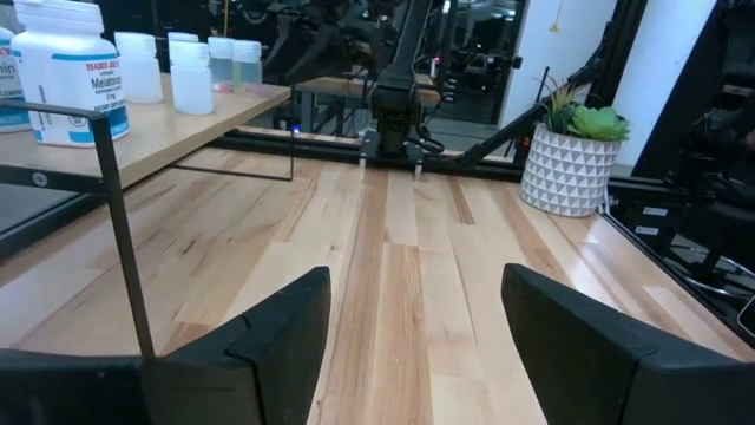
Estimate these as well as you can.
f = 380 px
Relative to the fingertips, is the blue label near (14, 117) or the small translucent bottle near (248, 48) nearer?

The blue label.

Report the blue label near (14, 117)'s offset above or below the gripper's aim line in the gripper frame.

Up 3.2 cm.

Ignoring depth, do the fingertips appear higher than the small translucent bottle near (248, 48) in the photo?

No.

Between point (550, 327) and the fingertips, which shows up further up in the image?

The fingertips.

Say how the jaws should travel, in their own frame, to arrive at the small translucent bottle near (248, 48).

Left 17.2 cm, up 8.9 cm, forward 40.0 cm.

